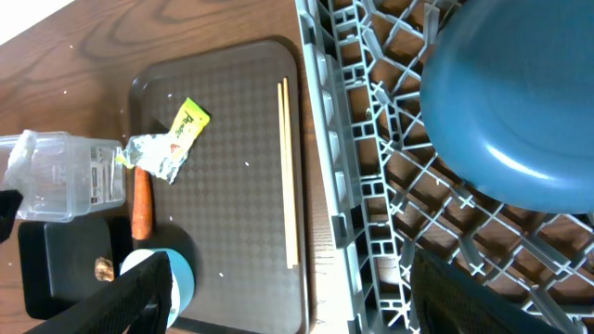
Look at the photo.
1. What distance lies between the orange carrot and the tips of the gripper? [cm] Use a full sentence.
The straight-line distance between the gripper tips and the orange carrot is 44.9cm.
